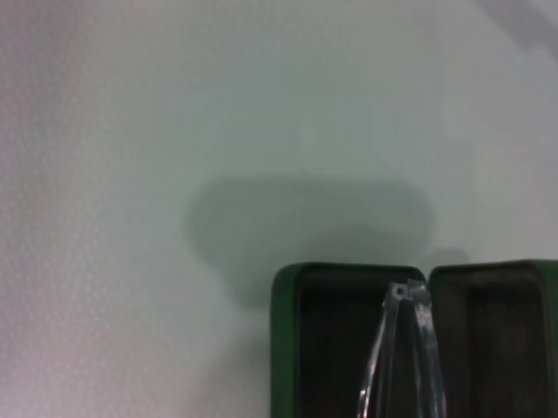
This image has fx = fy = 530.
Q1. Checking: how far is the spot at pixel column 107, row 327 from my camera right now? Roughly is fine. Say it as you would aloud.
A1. Seventeen centimetres

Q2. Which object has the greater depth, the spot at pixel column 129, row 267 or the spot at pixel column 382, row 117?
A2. The spot at pixel column 382, row 117

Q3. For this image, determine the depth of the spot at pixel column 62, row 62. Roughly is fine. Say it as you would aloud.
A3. Seventeen centimetres

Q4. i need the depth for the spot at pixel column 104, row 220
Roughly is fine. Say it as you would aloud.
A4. Seventeen centimetres

